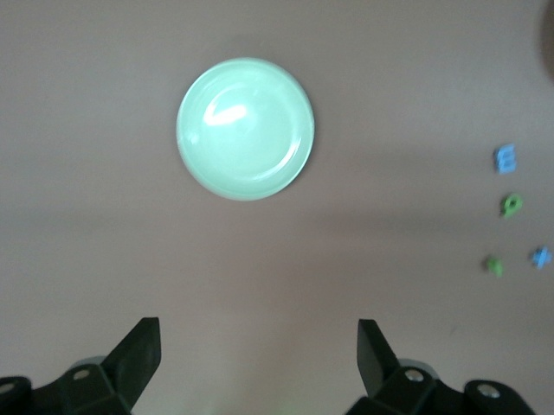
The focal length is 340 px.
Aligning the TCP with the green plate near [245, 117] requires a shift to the left.
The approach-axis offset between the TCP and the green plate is 35.7 centimetres.
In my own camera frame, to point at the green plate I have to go up.
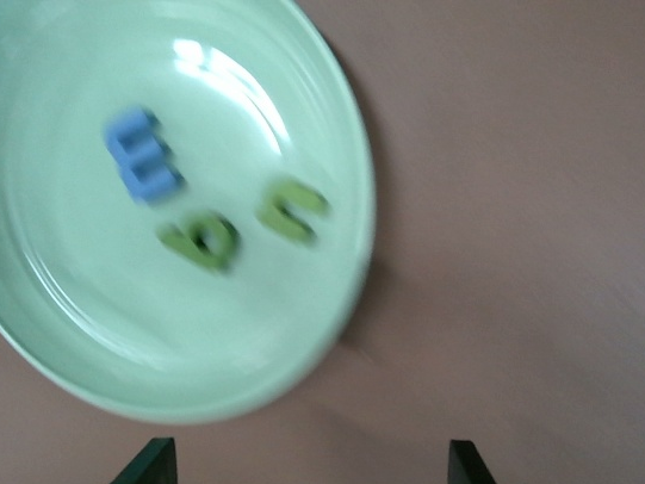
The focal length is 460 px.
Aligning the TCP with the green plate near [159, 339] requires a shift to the left.
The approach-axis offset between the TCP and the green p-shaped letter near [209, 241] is 5.5 centimetres.
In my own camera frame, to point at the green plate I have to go up.
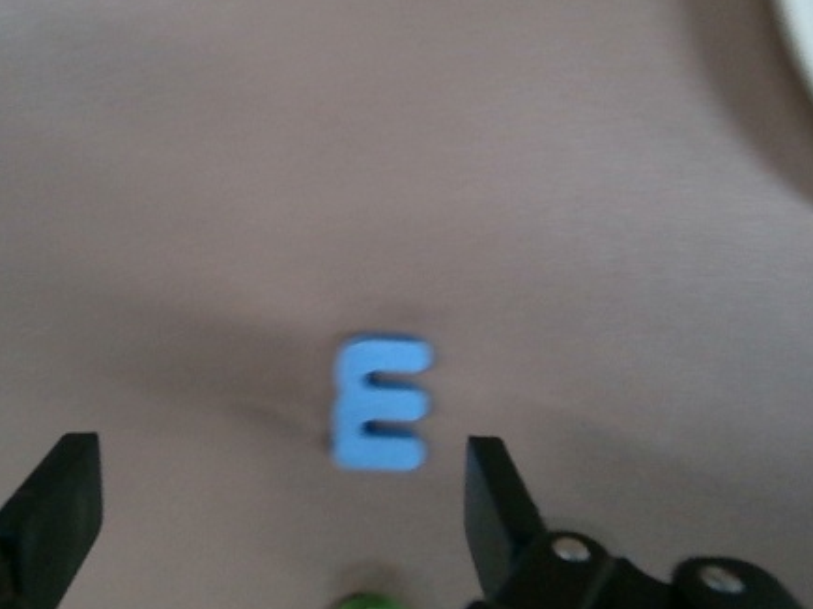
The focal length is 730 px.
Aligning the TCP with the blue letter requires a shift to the right.
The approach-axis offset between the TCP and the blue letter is 3.4 centimetres.
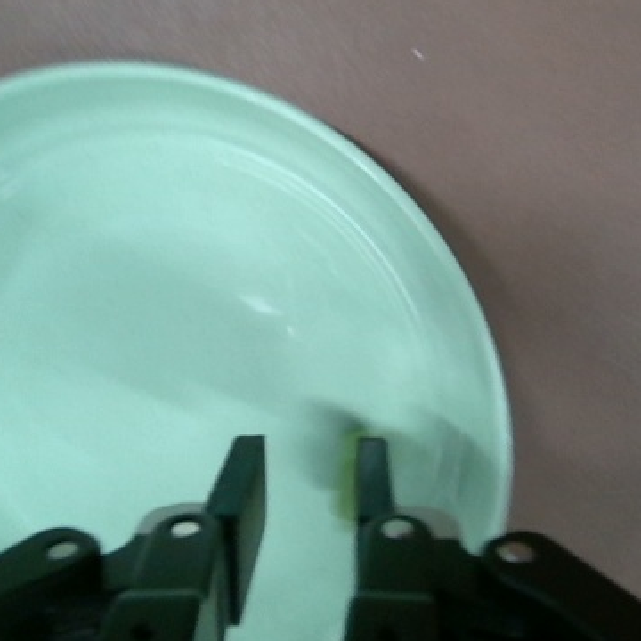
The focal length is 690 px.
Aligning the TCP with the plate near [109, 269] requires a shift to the left.
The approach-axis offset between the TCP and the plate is 3.9 centimetres.
